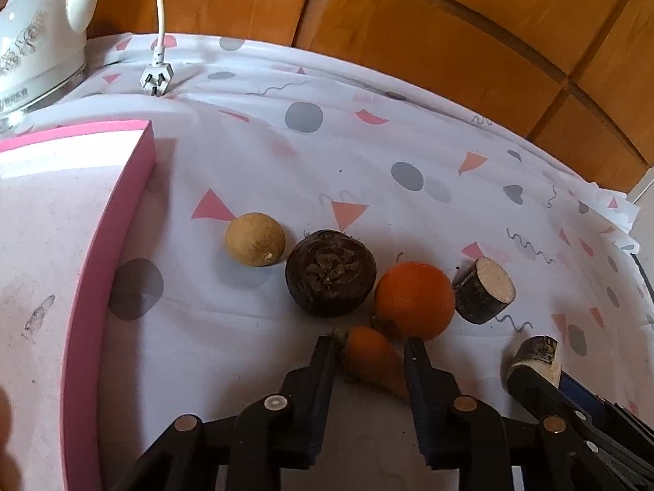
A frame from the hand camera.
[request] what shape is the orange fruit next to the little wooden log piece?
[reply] it's round, like a ball.
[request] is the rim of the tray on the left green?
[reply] no, the tray's rim is pink.
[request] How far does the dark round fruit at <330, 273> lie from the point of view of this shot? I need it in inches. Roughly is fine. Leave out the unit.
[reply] 5
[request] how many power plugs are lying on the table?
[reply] just one
